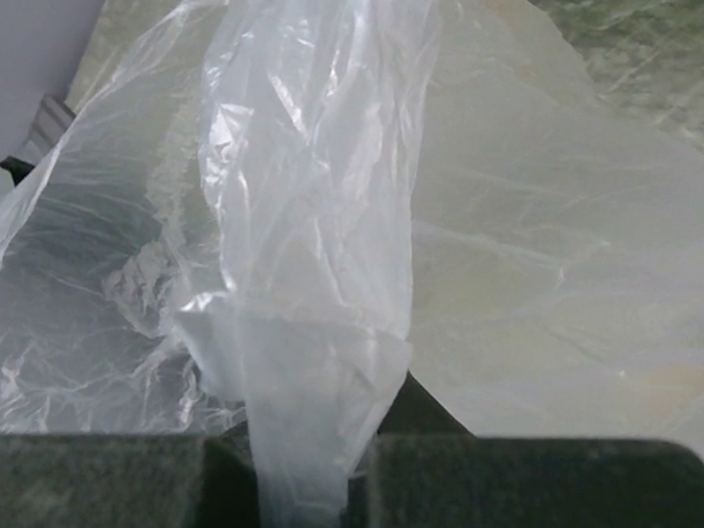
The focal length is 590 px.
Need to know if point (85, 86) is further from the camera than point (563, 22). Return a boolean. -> True
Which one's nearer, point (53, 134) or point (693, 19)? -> point (693, 19)
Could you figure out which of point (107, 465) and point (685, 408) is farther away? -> point (685, 408)
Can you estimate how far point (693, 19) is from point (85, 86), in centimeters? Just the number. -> 65
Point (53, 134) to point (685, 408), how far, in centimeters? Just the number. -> 74
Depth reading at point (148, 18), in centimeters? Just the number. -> 64
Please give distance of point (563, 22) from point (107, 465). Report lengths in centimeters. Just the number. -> 40
